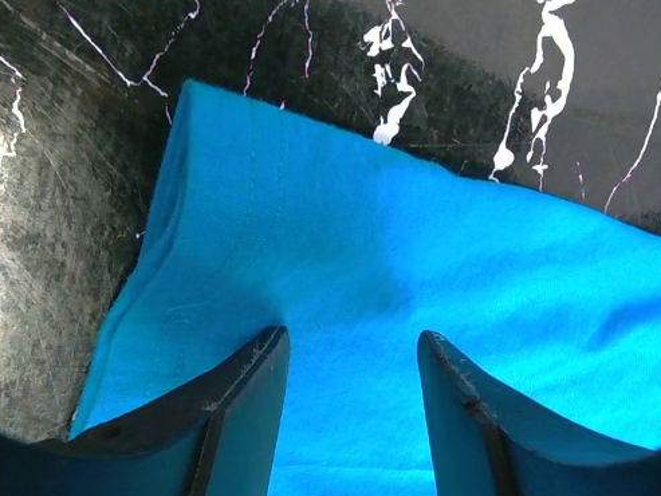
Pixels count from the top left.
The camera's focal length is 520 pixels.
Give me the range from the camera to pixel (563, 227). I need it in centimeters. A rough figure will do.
17 centimeters.
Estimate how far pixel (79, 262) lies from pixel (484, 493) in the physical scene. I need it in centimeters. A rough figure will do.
10 centimeters.
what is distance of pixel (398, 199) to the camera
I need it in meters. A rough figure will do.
0.14 meters.
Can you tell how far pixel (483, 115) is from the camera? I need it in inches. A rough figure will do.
6 inches.
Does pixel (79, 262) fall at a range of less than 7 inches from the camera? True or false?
True.
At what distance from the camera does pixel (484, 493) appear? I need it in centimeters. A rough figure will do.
8 centimeters.
